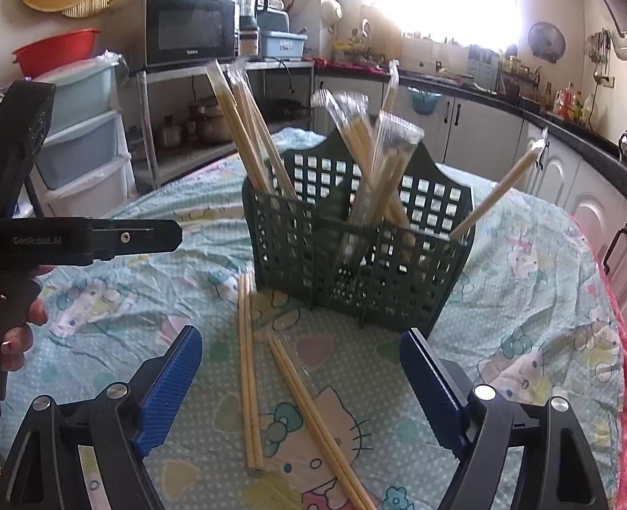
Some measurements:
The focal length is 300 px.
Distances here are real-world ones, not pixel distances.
Q1. Please give distance of the spot at (537, 296) from the spot at (503, 174).
A1. 57.1 inches

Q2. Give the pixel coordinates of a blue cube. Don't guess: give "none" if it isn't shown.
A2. none

Q3. Do you have the green utensil basket in sight? Reply YES or NO.
A3. YES

Q4. Tell me which of the tablecloth near (519, 371) and the spot at (128, 169) is more distant from the lens. Don't guess: give "none" if it isn't shown.
A4. The spot at (128, 169)

